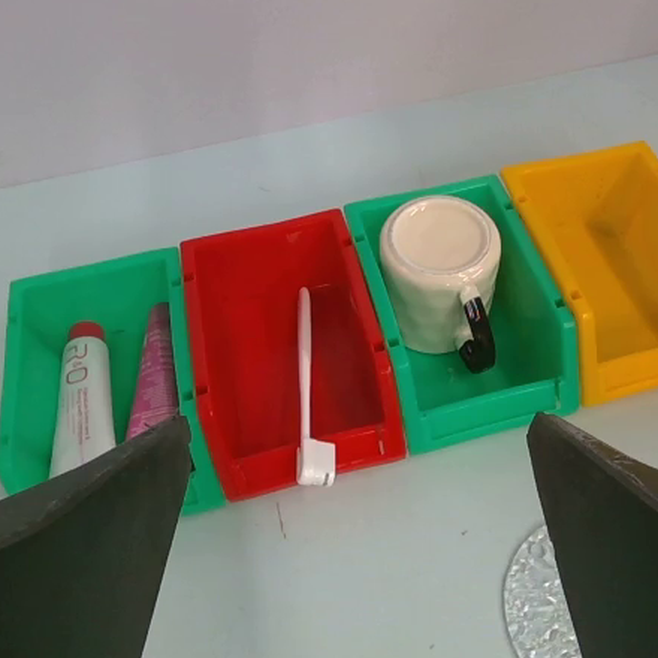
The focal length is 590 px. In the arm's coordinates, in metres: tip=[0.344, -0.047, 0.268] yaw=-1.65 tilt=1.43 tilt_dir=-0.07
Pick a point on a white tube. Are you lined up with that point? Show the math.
White tube: at (74, 400)
Where the gripper would land if it went straight down: (394, 583)
Offset right in the image ≈ -0.219 m
Offset up in the image ≈ 0.114 m
Image right, in the arm's axes = (cos(yaw), sin(yaw)) = (cos(-1.65), sin(-1.65)) = (-0.079, -0.997)
Image up, in the arm's axes = (-sin(yaw), cos(yaw)) = (0.997, -0.079)
Move = offset right × image right + offset up × image up = -0.219 × (-0.079, -0.997) + 0.114 × (0.997, -0.079) = (0.131, 0.209) m
Goal = tip + move = (0.344, -0.047) + (0.131, 0.209) = (0.475, 0.162) m
Distance to move = √(0.131² + 0.209²) = 0.247 m
Lined up (within 0.02 m)? 0.247 ≥ 0.02, so no
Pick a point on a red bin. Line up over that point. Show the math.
Red bin: at (202, 355)
Where the gripper would land if it went straight down: (394, 583)
Offset right in the image ≈ -0.117 m
Offset up in the image ≈ 0.127 m
Image right, in the arm's axes = (cos(yaw), sin(yaw)) = (cos(-1.65), sin(-1.65)) = (-0.079, -0.997)
Image up, in the arm's axes = (-sin(yaw), cos(yaw)) = (0.997, -0.079)
Move = offset right × image right + offset up × image up = -0.117 × (-0.079, -0.997) + 0.127 × (0.997, -0.079) = (0.136, 0.107) m
Goal = tip + move = (0.344, -0.047) + (0.136, 0.107) = (0.480, 0.060) m
Distance to move = √(0.136² + 0.107²) = 0.173 m
Lined up before moving (within 0.02 m)? 0.173 ≥ 0.02, so no
